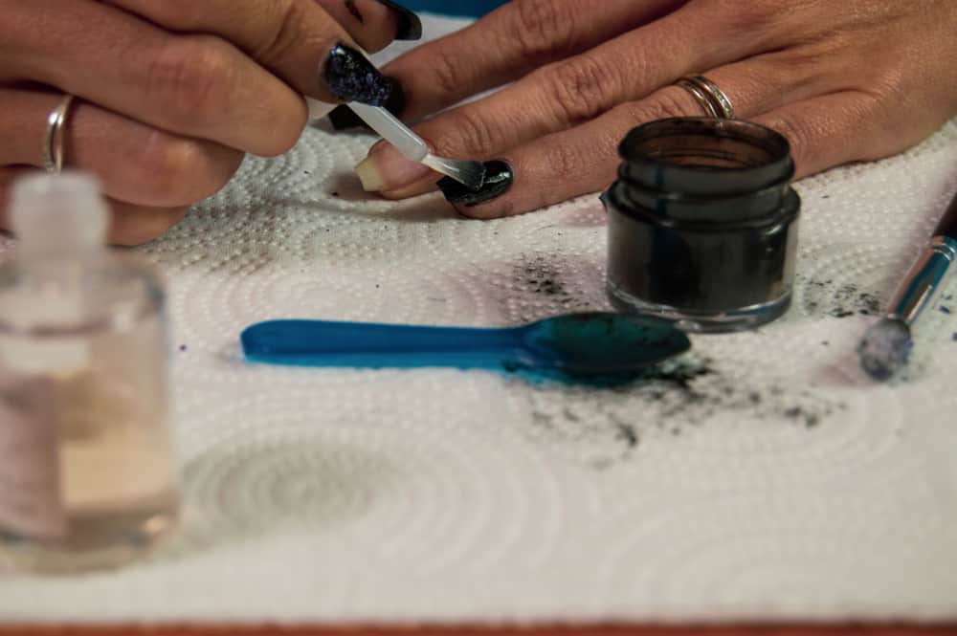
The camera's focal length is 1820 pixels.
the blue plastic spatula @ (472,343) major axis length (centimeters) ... 8.9
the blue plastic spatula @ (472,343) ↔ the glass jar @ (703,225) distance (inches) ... 2.1
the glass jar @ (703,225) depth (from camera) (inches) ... 14.4
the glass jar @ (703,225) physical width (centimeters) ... 3.9
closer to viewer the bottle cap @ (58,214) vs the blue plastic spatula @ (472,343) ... bottle cap
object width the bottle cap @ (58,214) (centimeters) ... 1.6
